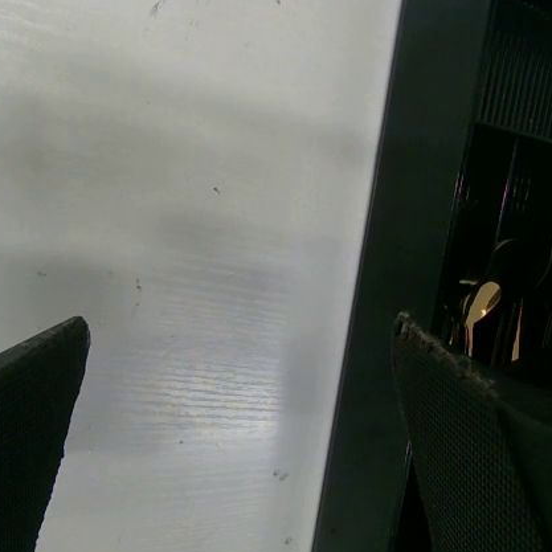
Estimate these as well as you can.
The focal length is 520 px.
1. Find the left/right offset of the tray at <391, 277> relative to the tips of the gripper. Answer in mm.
63 mm right
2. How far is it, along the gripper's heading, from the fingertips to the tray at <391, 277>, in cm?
6 cm
